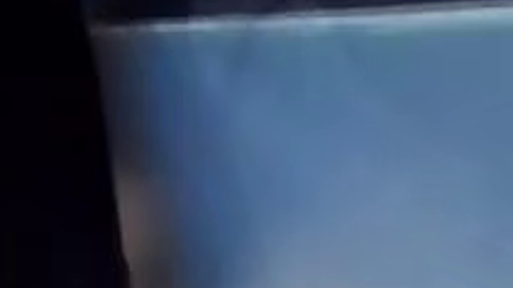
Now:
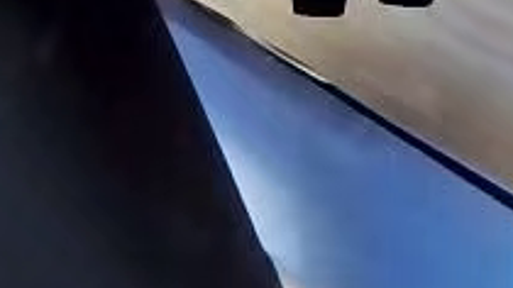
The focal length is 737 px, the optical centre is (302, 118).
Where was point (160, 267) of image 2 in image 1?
on the gripper
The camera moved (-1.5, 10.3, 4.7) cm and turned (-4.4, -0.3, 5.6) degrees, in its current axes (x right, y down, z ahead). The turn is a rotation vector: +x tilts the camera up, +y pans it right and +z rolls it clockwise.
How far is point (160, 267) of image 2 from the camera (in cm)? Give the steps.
Same point in image 1: it moves with the camera, so can't triangulate
Estimated depth ~ 6.2 cm
